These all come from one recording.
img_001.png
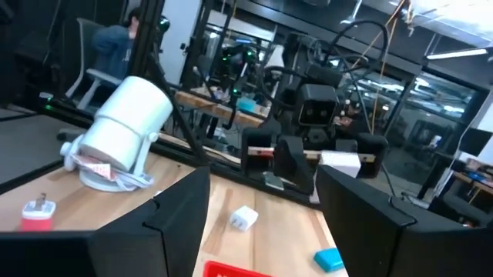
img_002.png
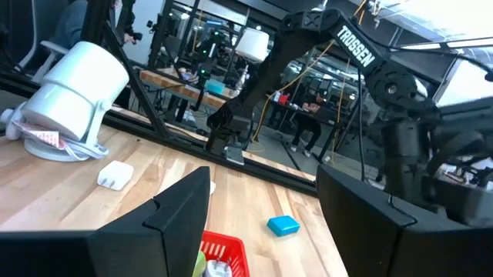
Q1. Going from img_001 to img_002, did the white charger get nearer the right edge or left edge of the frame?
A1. Left edge.

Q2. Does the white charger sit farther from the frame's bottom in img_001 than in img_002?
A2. No.

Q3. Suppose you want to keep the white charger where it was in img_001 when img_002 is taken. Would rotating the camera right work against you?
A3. Yes.

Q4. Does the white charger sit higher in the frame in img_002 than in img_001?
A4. Yes.

